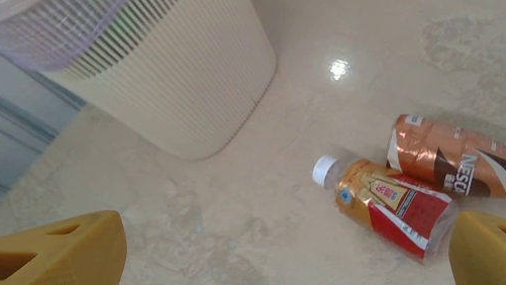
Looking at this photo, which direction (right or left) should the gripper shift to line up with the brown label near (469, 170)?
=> right
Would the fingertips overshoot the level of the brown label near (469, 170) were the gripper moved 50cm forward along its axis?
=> yes
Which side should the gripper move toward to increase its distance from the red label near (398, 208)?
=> left
